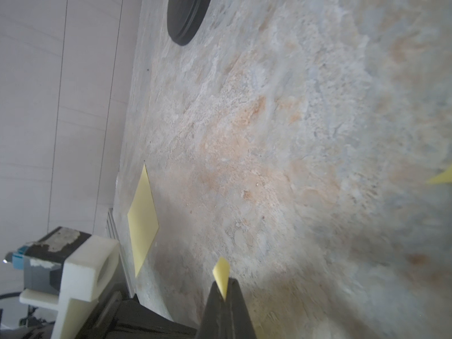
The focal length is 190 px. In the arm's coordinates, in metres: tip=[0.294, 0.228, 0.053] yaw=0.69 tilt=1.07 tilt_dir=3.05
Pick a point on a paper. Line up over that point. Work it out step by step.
Paper: at (222, 271)
Spot straight below the gripper: (277, 274)
Gap right in the image ≈ 0.001 m
Gap up in the image ≈ 0.007 m
Image right, in the arm's axes = (cos(yaw), sin(yaw)) = (cos(0.69), sin(0.69)) = (0.771, 0.637)
Image up, in the arm's axes = (-sin(yaw), cos(yaw)) = (-0.637, 0.771)
Move = gap right × image right + gap up × image up = 0.001 × (0.771, 0.637) + 0.007 × (-0.637, 0.771) = (-0.004, 0.006) m
Target = tip + move = (0.294, 0.228) + (-0.004, 0.006) = (0.290, 0.234) m
Length of the move = √((-0.004)² + 0.006²) = 0.007 m
Lined up before the move (within 0.02 m)? 0.007 < 0.02, so yes
